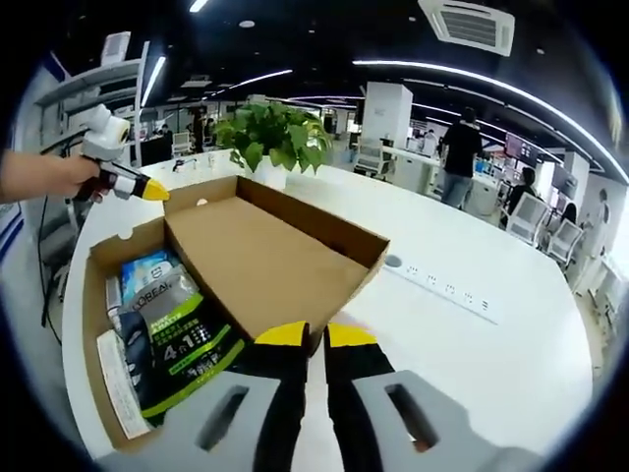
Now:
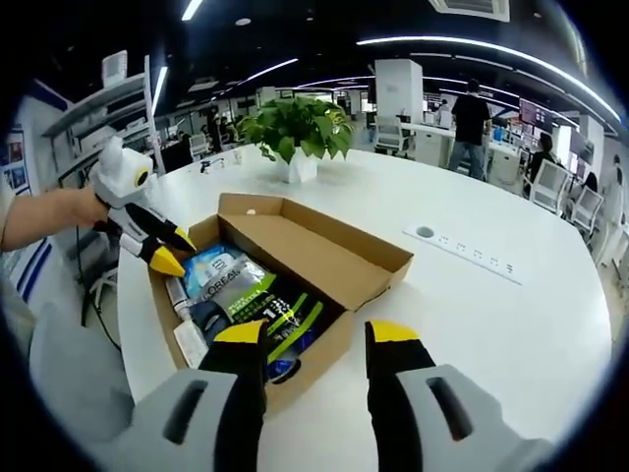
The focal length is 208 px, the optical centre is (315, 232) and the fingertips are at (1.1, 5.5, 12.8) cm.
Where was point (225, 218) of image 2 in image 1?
[168, 222]
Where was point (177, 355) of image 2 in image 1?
[93, 365]
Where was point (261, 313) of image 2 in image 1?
[180, 339]
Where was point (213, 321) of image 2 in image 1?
[136, 336]
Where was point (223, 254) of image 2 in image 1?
[164, 261]
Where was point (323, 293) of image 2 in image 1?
[245, 330]
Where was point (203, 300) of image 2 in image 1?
[132, 310]
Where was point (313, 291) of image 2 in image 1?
[235, 325]
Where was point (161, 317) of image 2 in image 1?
[85, 321]
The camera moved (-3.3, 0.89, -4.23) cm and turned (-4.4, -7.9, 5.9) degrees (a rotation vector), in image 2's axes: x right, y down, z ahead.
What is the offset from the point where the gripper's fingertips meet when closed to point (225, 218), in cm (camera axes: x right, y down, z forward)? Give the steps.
Match in image 1: (168, 222)
Lens distortion: too large to triangulate
Estimated depth ≈ 32.6 cm
Right of the camera ≈ -15.1 cm
Down from the camera ≈ -2.3 cm
Offset = (right, down, depth) − fingertips = (-15.1, -2.3, 32.6) − (1.1, 5.5, 12.8) = (-16.2, -7.8, 19.8) cm
Between the fingers? no
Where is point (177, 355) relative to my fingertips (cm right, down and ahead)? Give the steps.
Match in image 1: (93, 365)
Lens distortion: too large to triangulate
Estimated depth ≈ 13.9 cm
Right of the camera ≈ -13.1 cm
Down from the camera ≈ 11.7 cm
Offset = (right, down, depth) − fingertips = (-13.1, 11.7, 13.9) − (1.1, 5.5, 12.8) = (-14.2, 6.2, 1.1) cm
Between the fingers? no
